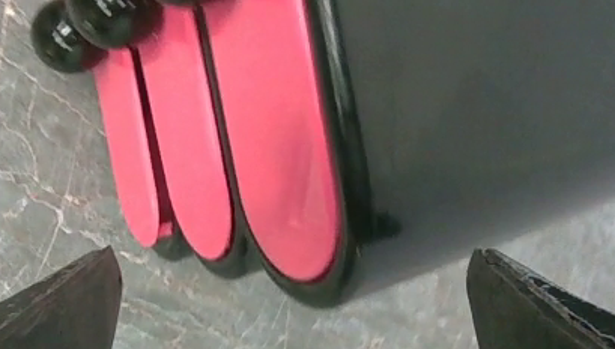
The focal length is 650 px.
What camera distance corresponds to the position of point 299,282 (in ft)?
0.58

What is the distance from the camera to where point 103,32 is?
20.5 cm

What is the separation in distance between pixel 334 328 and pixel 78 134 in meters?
0.17

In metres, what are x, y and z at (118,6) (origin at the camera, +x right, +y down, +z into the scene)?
(-0.059, -0.052, 0.201)

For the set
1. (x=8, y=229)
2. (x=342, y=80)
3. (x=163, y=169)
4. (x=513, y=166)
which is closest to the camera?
(x=342, y=80)

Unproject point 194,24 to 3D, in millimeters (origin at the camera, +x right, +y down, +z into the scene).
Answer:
(-34, -45, 196)

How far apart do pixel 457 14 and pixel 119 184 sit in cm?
17.7

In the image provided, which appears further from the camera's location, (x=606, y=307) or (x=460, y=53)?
(x=606, y=307)

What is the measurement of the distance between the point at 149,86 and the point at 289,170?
0.09 metres

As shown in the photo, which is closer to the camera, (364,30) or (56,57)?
(364,30)

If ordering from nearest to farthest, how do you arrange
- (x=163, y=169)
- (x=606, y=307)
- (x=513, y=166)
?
(x=513, y=166) → (x=163, y=169) → (x=606, y=307)

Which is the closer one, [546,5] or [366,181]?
[366,181]

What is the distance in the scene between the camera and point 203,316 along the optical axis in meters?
0.32

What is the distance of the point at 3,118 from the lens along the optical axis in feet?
0.91

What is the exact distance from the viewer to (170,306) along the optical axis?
315 mm

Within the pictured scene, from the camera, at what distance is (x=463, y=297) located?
417 mm

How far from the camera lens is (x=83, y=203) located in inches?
11.58

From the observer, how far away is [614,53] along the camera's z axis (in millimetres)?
195

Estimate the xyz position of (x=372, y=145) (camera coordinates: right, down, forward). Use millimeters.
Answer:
(15, -7, 150)

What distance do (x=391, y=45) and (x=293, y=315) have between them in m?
0.23

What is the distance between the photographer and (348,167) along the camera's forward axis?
0.15 meters

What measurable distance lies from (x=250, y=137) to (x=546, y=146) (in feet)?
0.27

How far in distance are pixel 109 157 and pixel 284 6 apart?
0.17 m
